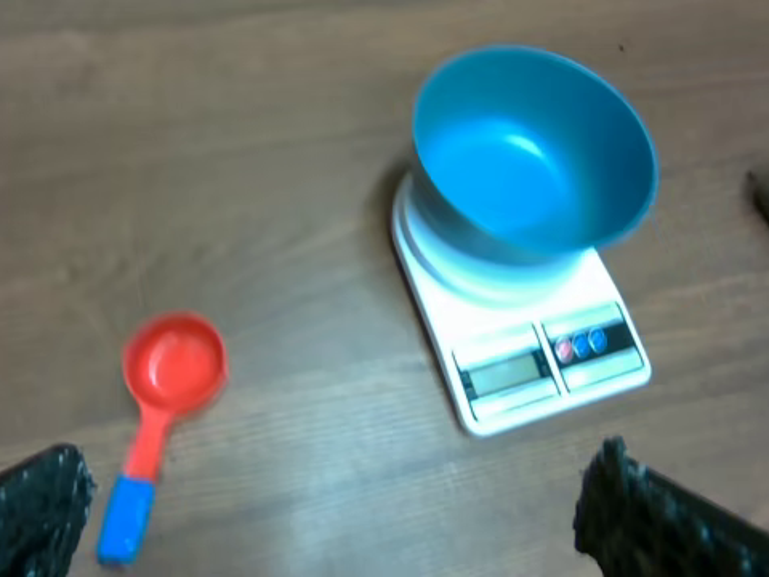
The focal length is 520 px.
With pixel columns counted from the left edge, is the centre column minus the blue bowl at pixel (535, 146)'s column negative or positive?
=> negative
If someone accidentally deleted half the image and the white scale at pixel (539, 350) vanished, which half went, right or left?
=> right
